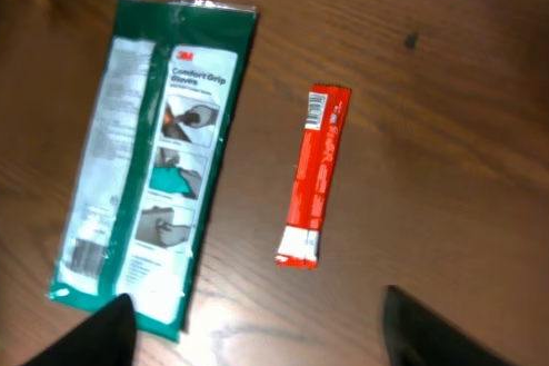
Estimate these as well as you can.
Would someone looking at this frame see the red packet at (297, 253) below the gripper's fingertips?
No
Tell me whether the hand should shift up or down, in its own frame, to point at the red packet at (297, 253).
Down
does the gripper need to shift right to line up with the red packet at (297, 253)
Yes
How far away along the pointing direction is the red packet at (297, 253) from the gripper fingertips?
Approx. 0.186 meters
